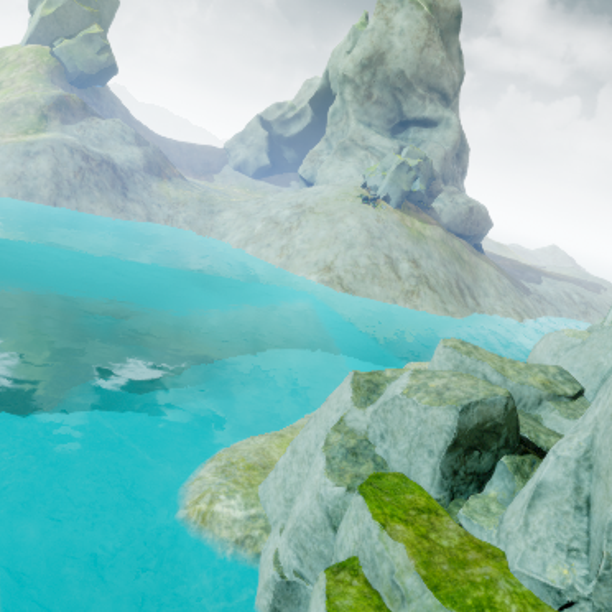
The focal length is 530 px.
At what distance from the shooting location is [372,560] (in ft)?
25.0

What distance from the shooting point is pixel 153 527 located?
1092cm

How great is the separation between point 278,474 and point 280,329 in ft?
79.2

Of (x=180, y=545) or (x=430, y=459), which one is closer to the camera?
(x=430, y=459)

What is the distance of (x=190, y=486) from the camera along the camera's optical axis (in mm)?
12128

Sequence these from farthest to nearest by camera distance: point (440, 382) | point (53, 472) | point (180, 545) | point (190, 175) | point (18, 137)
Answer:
point (190, 175)
point (18, 137)
point (53, 472)
point (180, 545)
point (440, 382)

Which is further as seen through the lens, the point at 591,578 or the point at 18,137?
the point at 18,137

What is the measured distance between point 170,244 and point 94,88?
32889mm

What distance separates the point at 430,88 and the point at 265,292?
1249 inches

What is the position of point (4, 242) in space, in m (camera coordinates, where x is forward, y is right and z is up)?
(33.75, -20.23, 4.22)

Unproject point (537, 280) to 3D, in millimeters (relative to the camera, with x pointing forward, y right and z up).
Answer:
(64057, 26601, 2845)

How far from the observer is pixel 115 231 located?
3939 centimetres

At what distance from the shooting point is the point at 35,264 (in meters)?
33.3

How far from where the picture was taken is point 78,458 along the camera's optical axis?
12371 millimetres

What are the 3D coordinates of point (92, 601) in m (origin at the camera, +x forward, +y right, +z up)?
(9.10, -3.90, -5.40)

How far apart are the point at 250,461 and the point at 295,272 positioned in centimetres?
2780

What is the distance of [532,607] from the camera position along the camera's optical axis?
6.82 metres

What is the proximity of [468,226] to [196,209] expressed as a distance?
84.4ft

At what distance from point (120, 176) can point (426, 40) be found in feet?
111

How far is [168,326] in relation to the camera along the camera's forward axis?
109ft

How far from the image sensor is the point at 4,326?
3001 cm

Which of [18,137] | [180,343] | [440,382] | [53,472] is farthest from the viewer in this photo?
[18,137]

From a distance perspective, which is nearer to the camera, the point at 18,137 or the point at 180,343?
the point at 180,343
